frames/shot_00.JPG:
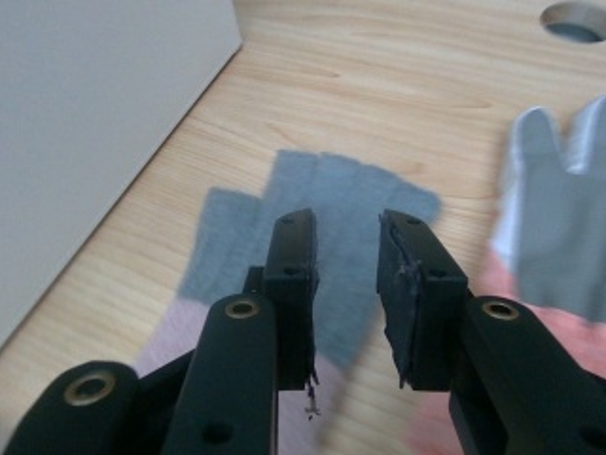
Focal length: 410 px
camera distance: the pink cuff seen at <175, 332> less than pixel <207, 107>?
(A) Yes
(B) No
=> (A)
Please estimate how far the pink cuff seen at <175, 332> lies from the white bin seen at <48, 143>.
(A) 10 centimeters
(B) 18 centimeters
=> (A)
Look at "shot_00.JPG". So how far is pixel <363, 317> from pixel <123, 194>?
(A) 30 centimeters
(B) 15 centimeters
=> (B)
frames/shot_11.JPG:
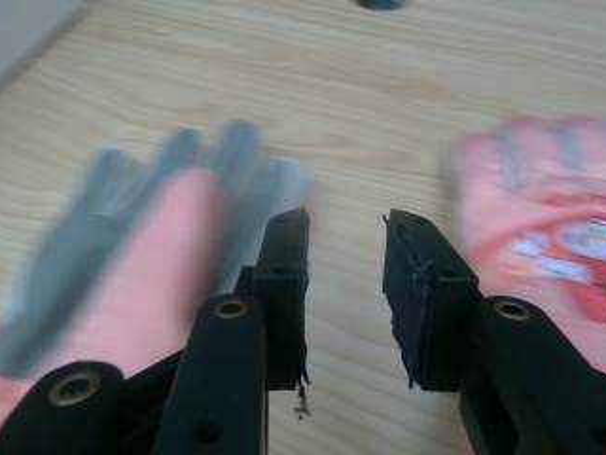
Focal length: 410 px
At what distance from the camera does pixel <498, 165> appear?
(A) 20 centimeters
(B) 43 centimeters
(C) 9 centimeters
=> (A)
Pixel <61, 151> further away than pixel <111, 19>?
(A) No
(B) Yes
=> (A)
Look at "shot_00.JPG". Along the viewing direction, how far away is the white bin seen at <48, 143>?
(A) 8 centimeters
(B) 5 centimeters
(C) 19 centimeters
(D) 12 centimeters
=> (C)
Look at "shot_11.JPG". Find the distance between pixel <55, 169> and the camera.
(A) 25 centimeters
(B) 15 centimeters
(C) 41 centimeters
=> (A)
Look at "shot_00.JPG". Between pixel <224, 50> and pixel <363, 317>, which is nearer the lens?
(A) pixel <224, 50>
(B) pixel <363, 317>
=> (B)
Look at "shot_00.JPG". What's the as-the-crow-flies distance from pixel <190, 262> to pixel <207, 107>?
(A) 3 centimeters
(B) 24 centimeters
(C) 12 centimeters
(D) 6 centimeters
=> (C)
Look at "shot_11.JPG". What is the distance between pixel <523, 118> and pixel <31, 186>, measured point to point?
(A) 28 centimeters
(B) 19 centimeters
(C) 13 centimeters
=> (A)
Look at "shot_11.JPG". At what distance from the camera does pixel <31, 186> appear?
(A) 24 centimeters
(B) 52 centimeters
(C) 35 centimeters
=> (A)
